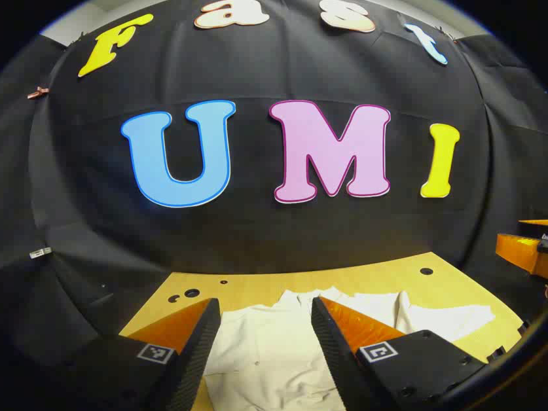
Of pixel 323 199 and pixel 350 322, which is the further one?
pixel 323 199

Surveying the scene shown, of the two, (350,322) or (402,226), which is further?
(402,226)

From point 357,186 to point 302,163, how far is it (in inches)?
6.87

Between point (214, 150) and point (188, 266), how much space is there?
472 mm

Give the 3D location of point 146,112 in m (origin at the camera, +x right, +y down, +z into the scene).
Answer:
(-0.349, -0.296, 0.447)

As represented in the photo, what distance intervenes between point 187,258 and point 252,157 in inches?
17.72

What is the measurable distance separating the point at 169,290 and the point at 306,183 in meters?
0.61

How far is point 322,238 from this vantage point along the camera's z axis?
64.2 cm

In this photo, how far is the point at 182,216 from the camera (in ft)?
1.91

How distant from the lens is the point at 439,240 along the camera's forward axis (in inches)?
27.02

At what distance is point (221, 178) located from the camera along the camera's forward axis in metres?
0.54

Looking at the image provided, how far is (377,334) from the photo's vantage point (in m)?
0.08

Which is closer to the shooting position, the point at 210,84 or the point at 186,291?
the point at 210,84

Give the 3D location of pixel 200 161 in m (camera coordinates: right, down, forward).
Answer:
(-0.193, -0.131, 0.515)

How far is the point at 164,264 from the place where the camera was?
67.0 cm

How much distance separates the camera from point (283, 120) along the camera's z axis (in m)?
0.48

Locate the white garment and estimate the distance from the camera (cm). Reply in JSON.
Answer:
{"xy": [265, 360], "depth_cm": 32.9}

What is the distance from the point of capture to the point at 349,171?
1.778ft
